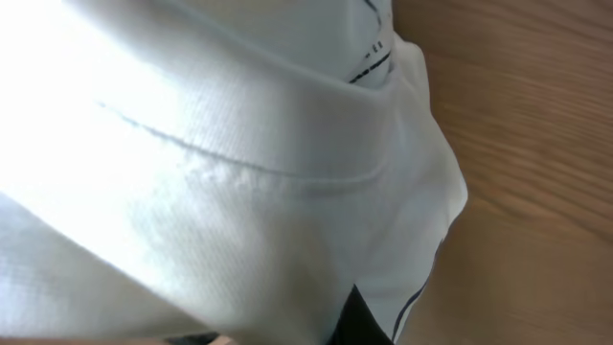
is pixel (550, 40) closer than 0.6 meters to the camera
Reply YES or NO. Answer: YES
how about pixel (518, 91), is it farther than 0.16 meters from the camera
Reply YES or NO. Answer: YES
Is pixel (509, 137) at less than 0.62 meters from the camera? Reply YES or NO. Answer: YES
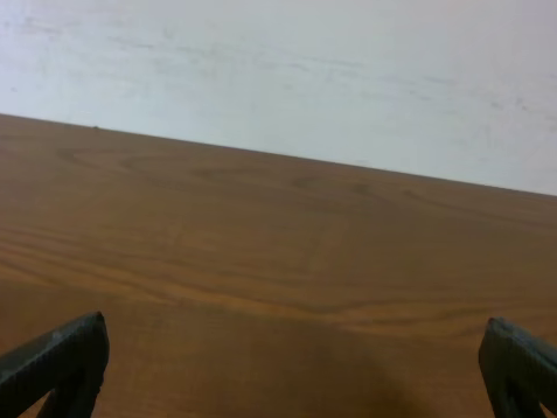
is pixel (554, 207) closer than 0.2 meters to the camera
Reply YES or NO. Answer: NO
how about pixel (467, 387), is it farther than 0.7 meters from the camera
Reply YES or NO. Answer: NO
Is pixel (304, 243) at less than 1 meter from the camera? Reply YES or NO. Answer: YES
